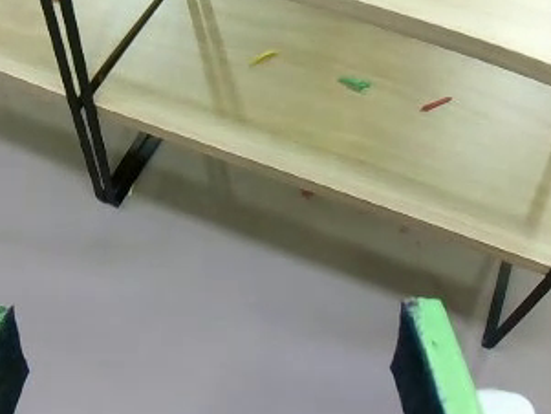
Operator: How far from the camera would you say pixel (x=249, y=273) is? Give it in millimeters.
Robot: 634 mm from the camera.
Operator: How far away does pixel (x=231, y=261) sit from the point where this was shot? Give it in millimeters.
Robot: 640 mm, roughly.
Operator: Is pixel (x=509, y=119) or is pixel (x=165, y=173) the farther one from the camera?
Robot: Pixel (x=165, y=173), it's more distant.
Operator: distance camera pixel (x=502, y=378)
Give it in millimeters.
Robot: Estimated at 591 mm.
